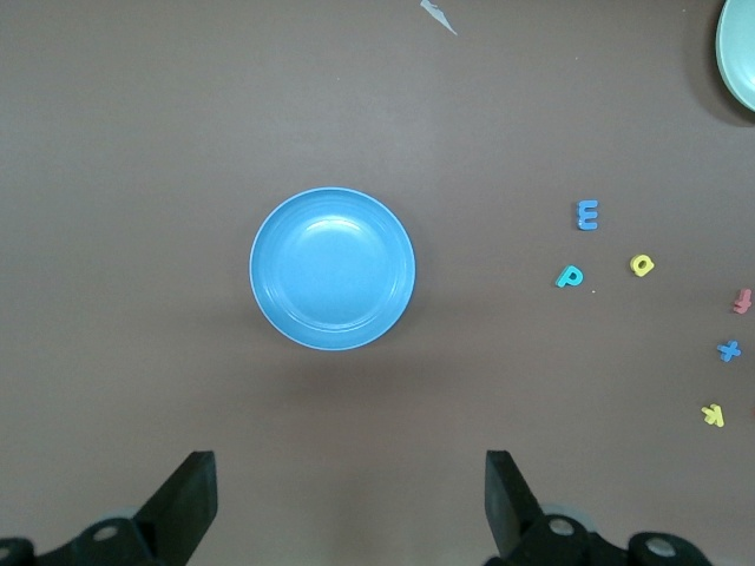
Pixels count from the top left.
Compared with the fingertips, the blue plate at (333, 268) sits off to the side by 5.0 centimetres to the left.
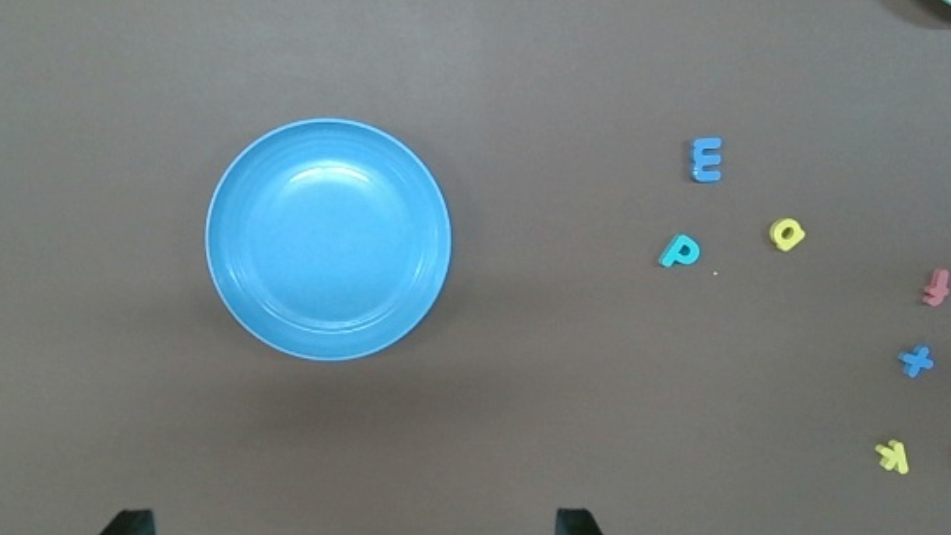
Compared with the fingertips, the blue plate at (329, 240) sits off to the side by 5.0 centimetres to the left.
